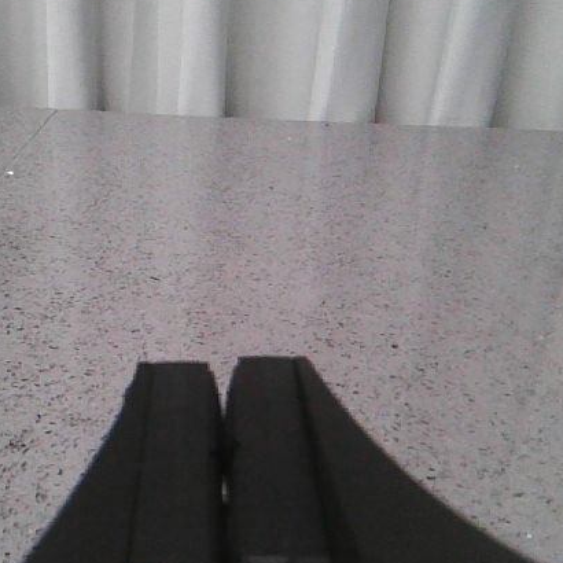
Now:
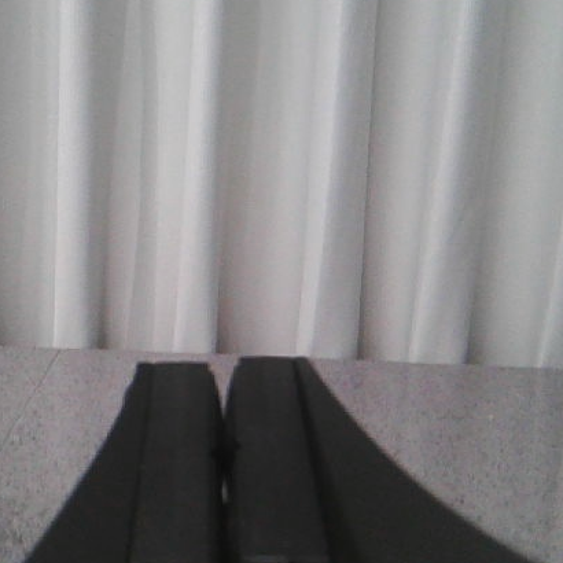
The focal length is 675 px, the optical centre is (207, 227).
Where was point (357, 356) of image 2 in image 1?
[374, 117]
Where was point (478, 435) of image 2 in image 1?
[503, 179]
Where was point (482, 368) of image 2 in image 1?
[507, 130]
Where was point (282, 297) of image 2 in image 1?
[296, 56]
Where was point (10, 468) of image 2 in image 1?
[5, 195]
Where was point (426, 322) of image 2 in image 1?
[451, 82]
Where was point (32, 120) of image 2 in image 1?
out of view
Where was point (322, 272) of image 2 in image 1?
[341, 25]
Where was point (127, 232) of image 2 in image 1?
out of view
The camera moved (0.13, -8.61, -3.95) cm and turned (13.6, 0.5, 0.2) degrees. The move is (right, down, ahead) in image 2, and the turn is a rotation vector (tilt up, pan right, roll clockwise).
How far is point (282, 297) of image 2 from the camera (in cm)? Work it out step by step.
In image 1: (296, 56)
Lens distortion: small
With the camera's turn undone = (296, 56) rotated by (-13.6, -0.5, -0.2) degrees = (287, 220)
Parallax in y = 220 - 297 = -77 px
Pixels from centre = 220 - 227 = -7 px
Depth = (focal length * move down - pixels from centre * move ahead) / parallax = (675 * (-8.61) - (-7) * (-3.95)) / (-77) = (-5811.75 - 27.65) / (-77) = -5839.4 / (-77) = 75.8 cm
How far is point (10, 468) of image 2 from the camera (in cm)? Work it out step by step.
In image 1: (5, 195)
Lens distortion: small
With the camera's turn undone = (5, 195) rotated by (-13.6, -0.5, -0.2) degrees = (-5, 358)
Parallax in y = 358 - 468 = -110 px
Pixels from centre = 358 - 227 = 131 px
Depth = (focal length * move down - pixels from centre * move ahead) / parallax = (675 * (-8.61) - 131 * (-3.95)) / (-110) = (-5811.75 - (-517.45)) / (-110) = -5294.3 / (-110) = 48.1 cm
